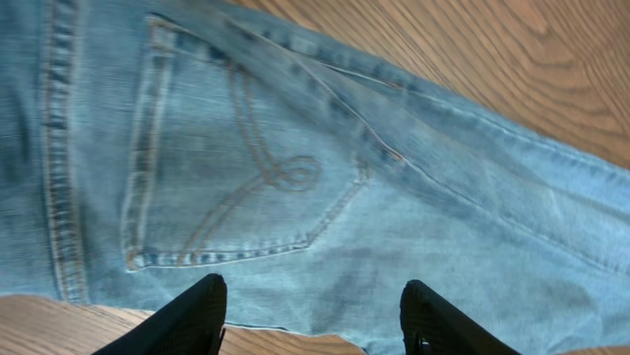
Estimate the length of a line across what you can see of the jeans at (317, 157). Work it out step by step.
True size ≈ 22.1 cm
Endpoints: (289, 330), (336, 41)
Size in the image = √((336 - 289)² + (330 - 41)²) = 293 px
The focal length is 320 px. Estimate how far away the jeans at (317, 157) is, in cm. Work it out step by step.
Depth = focal length · true size / size in the image = 320 · 22.1 / 293 = 24.1 cm
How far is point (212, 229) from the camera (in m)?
0.213
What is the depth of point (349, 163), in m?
0.229
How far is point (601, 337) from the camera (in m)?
0.350
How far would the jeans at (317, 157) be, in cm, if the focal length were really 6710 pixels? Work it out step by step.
Depth = focal length · true size / size in the image = 6710 · 22.1 / 293 = 506.1 cm
